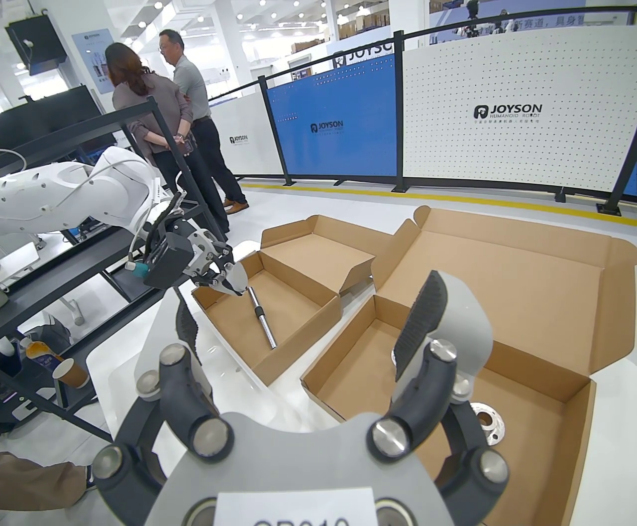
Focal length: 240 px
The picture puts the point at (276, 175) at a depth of 298.2 cm.
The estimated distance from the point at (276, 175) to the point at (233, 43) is 206.7 cm.
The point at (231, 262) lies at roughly 40.0 cm from the camera.
